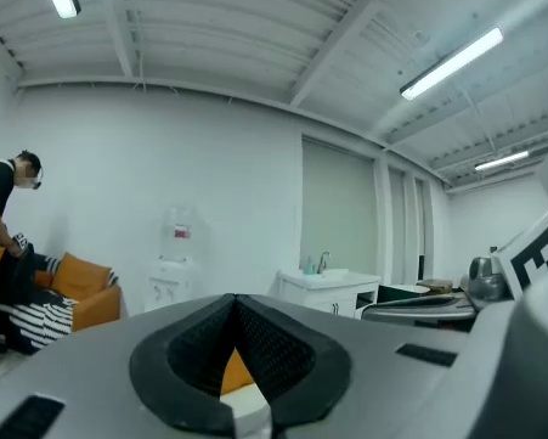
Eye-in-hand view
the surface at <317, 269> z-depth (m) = 2.06
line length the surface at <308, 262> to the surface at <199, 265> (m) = 1.12
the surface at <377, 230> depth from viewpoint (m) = 2.78
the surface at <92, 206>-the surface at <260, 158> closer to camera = surface at <92, 206>
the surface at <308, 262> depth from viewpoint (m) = 2.01
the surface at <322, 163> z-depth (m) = 2.44
